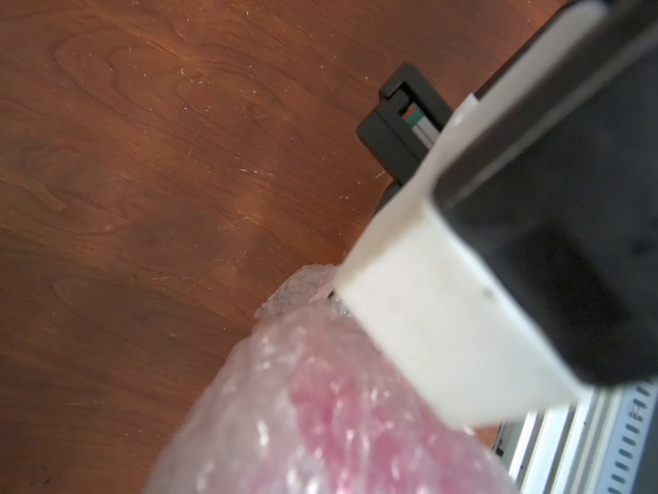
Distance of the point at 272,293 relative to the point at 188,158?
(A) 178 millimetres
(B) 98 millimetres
(B) 98 millimetres
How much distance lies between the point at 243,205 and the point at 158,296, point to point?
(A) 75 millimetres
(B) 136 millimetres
(A) 75 millimetres
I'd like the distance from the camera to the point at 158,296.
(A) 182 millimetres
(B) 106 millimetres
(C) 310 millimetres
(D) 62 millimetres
(A) 182 millimetres
